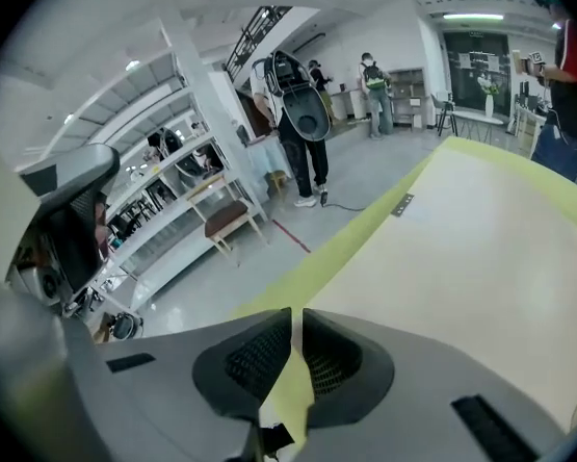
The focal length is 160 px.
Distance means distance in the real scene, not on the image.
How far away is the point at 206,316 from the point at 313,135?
5.550 feet

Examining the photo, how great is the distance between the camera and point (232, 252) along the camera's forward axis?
1.572 meters

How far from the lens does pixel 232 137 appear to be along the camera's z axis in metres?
1.541

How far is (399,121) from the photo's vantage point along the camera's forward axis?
2583mm

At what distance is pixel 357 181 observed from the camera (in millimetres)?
1699

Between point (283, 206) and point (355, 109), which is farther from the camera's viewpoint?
point (355, 109)

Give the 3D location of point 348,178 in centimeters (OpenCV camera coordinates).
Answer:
(74.0, -65.6, 181.2)

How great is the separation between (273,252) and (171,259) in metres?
1.239

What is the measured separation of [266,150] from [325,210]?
2.874ft

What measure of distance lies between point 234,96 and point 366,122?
2850 millimetres

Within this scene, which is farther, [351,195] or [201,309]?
[351,195]

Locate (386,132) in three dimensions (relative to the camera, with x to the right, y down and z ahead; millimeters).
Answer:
(1996, -2068, 2617)

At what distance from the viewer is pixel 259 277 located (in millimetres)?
1217

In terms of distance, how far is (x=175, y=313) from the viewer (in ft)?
4.158

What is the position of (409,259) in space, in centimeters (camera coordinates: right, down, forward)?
(10.2, 2.4, 11.1)

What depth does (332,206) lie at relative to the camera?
1522 millimetres

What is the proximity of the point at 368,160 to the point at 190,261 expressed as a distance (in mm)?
2668

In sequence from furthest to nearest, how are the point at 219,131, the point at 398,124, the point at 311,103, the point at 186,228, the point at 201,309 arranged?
1. the point at 398,124
2. the point at 186,228
3. the point at 219,131
4. the point at 201,309
5. the point at 311,103

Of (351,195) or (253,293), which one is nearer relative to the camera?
(253,293)

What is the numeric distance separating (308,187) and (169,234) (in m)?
1.741

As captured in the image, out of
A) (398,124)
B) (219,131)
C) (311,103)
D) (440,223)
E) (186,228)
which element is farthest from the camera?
(398,124)

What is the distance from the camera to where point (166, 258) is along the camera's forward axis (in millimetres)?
1614

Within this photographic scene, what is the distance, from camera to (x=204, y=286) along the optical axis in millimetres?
1375
